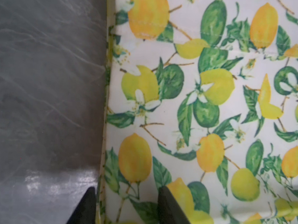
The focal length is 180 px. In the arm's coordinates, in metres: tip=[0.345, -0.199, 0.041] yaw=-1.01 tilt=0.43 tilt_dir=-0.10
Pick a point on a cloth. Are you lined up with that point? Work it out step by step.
Cloth: at (236, 94)
Where the gripper would land: (126, 196)
Offset right in the picture ≈ 0.079 m
Offset up in the picture ≈ 0.048 m
Picture right, in the arm's axes = (cos(yaw), sin(yaw)) = (cos(-1.01), sin(-1.01)) = (0.532, -0.847)
Picture up, in the arm's axes = (-sin(yaw), cos(yaw)) = (0.847, 0.532)
Move = offset right × picture right + offset up × picture up = 0.079 × (0.532, -0.847) + 0.048 × (0.847, 0.532) = (0.083, -0.041) m
Target = tip + move = (0.345, -0.199) + (0.083, -0.041) = (0.428, -0.240) m
Length of the move = √(0.083² + (-0.041)²) = 0.093 m
Lined up (within 0.02 m)? 0.093 ≥ 0.02, so no
